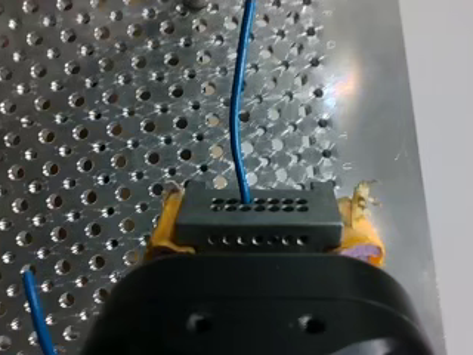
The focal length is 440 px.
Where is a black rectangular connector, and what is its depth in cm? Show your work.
Position in the image: (290, 219)
Opposite edges: (178, 217), (339, 217)
Apparent size = 339 - 178 = 161 px
Actual size: about 4.3 cm
Depth = focal length * actual size / apparent size = 440 * 4.3 / 161 = 11.8 cm
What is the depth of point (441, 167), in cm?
29.7
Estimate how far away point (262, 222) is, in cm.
11.4
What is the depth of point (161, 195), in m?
0.275
